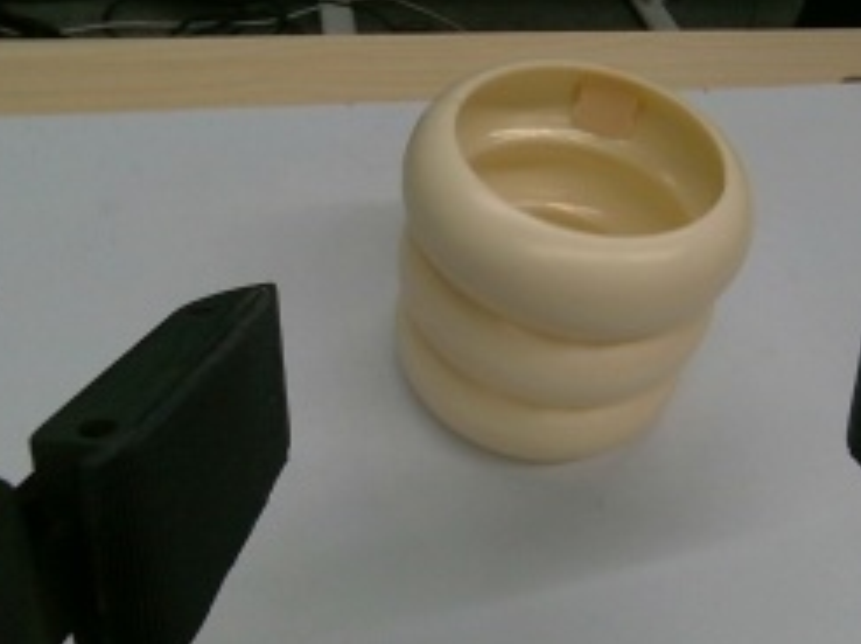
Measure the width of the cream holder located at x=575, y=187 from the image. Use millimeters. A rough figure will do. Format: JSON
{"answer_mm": 98}
